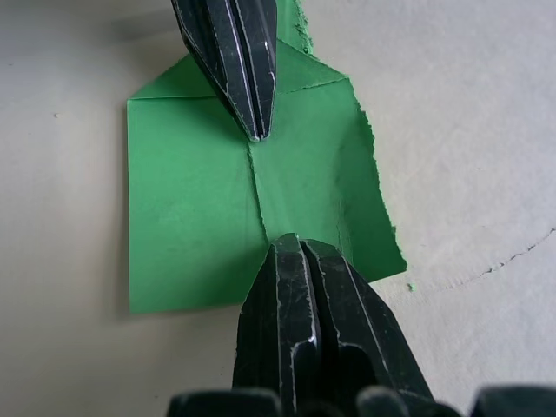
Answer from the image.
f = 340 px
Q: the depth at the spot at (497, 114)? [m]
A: 0.13 m
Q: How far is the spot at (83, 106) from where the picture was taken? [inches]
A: 5 in
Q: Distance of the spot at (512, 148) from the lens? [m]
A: 0.12 m
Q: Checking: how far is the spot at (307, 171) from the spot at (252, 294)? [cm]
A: 6 cm
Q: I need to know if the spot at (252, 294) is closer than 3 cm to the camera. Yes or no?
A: no
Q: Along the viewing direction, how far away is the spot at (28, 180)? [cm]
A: 12 cm
